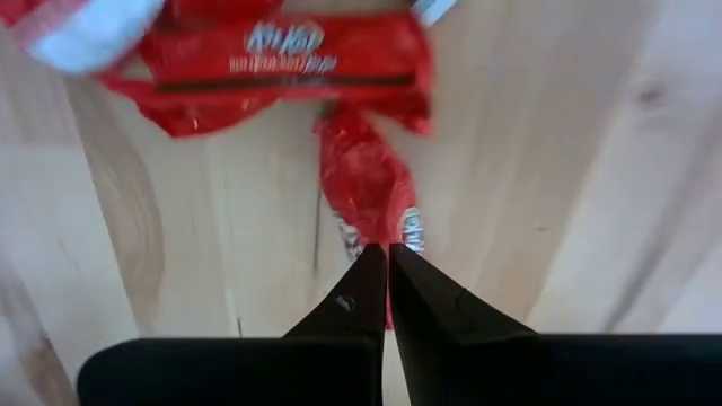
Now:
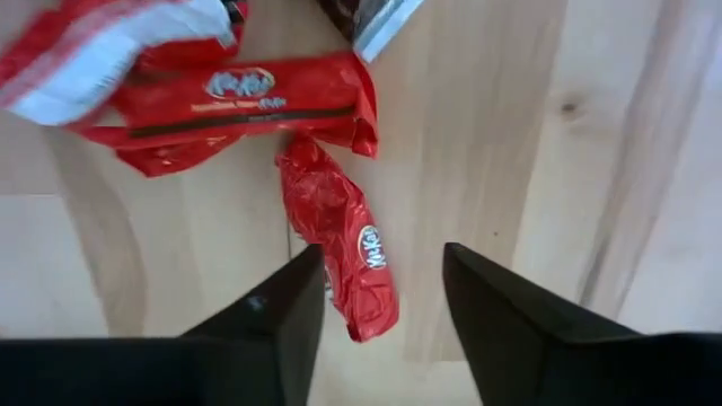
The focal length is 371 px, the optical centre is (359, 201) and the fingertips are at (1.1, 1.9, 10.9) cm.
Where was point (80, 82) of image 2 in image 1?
[103, 22]
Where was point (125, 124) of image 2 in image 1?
[151, 77]
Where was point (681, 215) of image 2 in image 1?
out of view
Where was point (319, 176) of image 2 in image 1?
[366, 150]
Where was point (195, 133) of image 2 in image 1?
[230, 92]
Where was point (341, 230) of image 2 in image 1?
[385, 210]
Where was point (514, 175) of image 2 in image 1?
[573, 168]
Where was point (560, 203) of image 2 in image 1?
[617, 202]
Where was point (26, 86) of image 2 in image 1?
[45, 23]
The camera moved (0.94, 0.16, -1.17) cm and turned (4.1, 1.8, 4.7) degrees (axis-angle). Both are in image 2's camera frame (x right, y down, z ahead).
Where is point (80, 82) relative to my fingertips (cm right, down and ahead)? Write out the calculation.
Match in image 1: (103, 22)
Lens distortion: small
Without the rotation = (103, 22) rotated by (-4.1, -1.8, -4.7) degrees = (81, 72)
Shift in y = 72 - 82 = -10 px
Pixels from centre = 72 - 201 = -129 px
Depth = (focal length * move down - pixels from centre * move ahead) / shift = (371 * 0.16 - (-129) * (-1.17)) / (-10) = (59.36 - 150.93) / (-10) = -91.57 / (-10) = 9.2 cm
Right of the camera = (x - centre x) * depth / focal length = (80 - 359) * 9.2 / 371 = -6.9 cm
Down from the camera = (y - centre y) * depth / focal length = (82 - 201) * 9.2 / 371 = -3.0 cm
From the fingertips = (right, down, depth) - fingertips = (-6.9, -3.0, 9.2) - (1.1, 1.9, 10.9) = (-8.0, -4.9, -1.7) cm
If I closed now, would that point be between the fingertips? no
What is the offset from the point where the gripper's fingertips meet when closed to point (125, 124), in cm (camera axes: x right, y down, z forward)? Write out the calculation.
Match in image 1: (151, 77)
Lens distortion: small
Without the rotation = (151, 77) rotated by (-4.1, -1.8, -4.7) degrees = (131, 122)
Shift in x = 131 - 125 = 6 px, too small to triangulate
Depth by eye ≈ 10.6 cm
Right of the camera = (x - centre x) * depth / focal length = (125 - 359) * 10.6 / 371 = -6.7 cm
Down from the camera = (y - centre y) * depth / focal length = (124 - 201) * 10.6 / 371 = -2.2 cm
From the fingertips = (right, down, depth) - fingertips = (-6.7, -2.2, 10.6) - (1.1, 1.9, 10.9) = (-7.8, -4.1, -0.3) cm
If I closed now, would that point be between the fingertips? no
